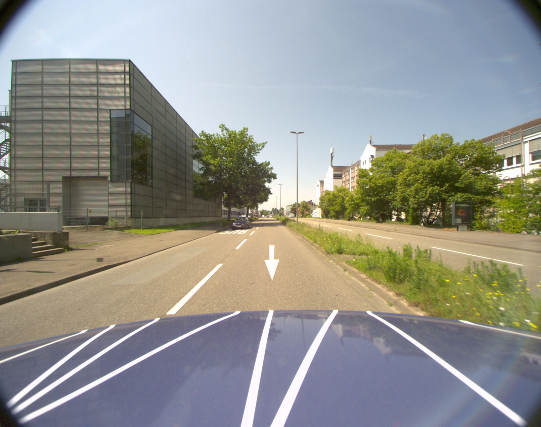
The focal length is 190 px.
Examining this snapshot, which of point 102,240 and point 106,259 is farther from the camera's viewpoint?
point 102,240

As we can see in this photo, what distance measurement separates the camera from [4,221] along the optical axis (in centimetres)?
770

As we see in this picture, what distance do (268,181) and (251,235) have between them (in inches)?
702

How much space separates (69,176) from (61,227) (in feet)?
45.2

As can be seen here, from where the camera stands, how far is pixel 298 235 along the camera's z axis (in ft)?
43.0

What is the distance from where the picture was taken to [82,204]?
1788 cm

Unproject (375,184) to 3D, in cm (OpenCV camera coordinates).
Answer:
(1443, -433, 2637)

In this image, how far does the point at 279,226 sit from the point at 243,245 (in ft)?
48.9

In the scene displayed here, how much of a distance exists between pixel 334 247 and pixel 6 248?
10.8 meters

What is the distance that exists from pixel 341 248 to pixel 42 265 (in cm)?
1012

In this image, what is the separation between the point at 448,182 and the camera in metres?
19.2

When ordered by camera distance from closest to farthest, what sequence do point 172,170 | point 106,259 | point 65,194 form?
point 106,259 < point 65,194 < point 172,170

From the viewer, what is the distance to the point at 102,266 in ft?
20.8

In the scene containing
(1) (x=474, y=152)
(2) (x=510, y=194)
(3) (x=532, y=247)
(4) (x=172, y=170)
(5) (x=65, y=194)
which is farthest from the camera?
(4) (x=172, y=170)

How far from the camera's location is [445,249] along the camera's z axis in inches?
351

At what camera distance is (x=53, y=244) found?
772 centimetres

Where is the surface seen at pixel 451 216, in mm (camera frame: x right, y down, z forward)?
(16844, 103, 17771)

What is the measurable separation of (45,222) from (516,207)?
25847mm

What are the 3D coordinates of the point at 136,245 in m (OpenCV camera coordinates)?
(-7.34, 1.63, 10.34)

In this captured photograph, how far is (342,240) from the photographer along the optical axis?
7087 mm

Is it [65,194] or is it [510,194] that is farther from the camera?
[65,194]

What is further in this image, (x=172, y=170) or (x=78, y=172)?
(x=172, y=170)

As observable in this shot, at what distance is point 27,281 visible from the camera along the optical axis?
4840 millimetres
